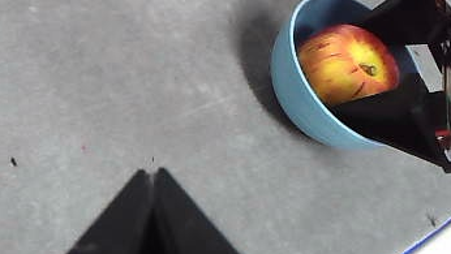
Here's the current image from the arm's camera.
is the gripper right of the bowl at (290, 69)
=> No
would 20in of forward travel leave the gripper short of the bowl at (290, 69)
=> No
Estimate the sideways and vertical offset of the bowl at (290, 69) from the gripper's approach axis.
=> Right: 3.7in and down: 3.5in
